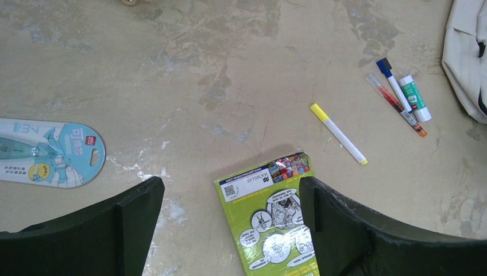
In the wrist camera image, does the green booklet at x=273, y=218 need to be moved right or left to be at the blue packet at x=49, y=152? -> left
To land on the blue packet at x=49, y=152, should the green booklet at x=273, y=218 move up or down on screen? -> up
